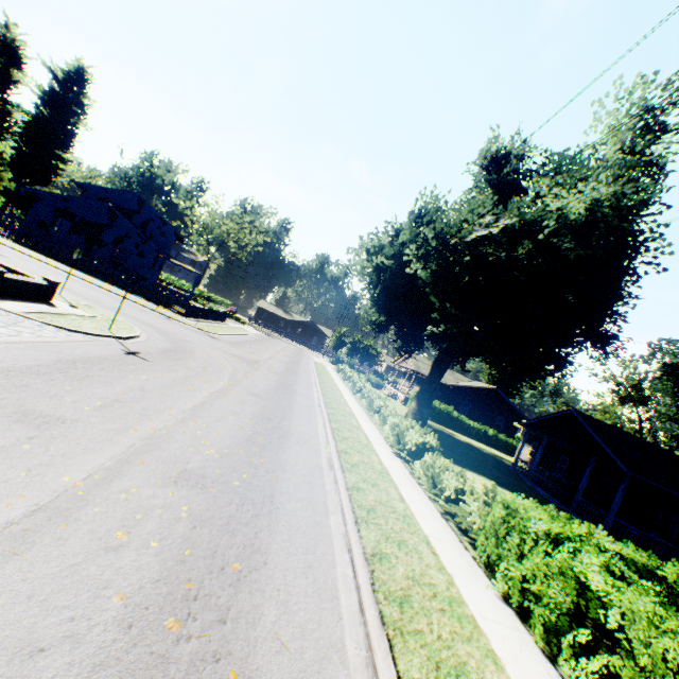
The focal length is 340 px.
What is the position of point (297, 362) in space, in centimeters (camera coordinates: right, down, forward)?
(-440, 239, 3562)

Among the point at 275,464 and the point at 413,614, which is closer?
the point at 413,614

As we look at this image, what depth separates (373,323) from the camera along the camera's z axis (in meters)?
33.0

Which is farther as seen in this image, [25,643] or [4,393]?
[4,393]

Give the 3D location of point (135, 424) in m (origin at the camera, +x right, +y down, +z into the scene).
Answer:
(-4.24, 1.77, 7.05)

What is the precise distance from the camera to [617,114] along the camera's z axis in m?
17.2

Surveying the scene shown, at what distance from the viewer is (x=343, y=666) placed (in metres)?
3.80

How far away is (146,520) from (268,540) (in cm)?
182

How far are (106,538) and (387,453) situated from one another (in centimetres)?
1114

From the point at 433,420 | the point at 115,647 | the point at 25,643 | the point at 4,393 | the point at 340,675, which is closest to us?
the point at 25,643

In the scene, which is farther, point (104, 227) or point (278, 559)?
point (104, 227)

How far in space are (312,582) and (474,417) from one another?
4183cm

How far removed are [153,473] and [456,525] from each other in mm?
8134

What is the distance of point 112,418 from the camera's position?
689cm

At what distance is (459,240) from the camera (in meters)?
18.9

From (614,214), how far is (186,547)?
2243 cm

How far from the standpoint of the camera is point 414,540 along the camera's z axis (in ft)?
24.0

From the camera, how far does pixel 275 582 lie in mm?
4555

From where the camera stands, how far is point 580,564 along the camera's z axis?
5.59 metres

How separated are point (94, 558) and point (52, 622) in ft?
2.58

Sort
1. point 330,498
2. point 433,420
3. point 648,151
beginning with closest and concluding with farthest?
point 330,498
point 648,151
point 433,420

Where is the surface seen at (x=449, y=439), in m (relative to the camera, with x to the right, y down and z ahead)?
(9.17, 8.37, 28.36)

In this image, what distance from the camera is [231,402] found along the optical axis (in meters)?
11.5
